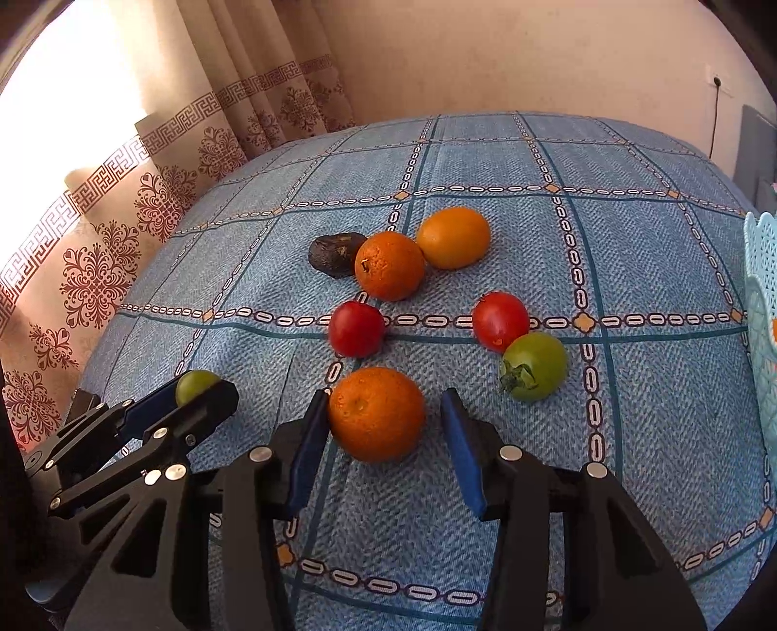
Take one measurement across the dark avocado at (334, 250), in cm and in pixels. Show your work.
Real size ~ 2.7 cm
Edges: (326, 274), (341, 233)
Apparent size = sqrt((341 - 326)**2 + (274 - 233)**2) = 44 px
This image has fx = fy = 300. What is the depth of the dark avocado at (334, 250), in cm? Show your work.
Depth = focal length * real size / apparent size = 300 * 2.7 / 44 = 18.4 cm
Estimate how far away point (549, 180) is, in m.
0.201
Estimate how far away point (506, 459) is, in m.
0.070
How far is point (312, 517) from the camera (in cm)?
10.6
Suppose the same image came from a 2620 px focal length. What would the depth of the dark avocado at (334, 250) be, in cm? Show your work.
Depth = focal length * real size / apparent size = 2620 * 2.7 / 44 = 160.8 cm
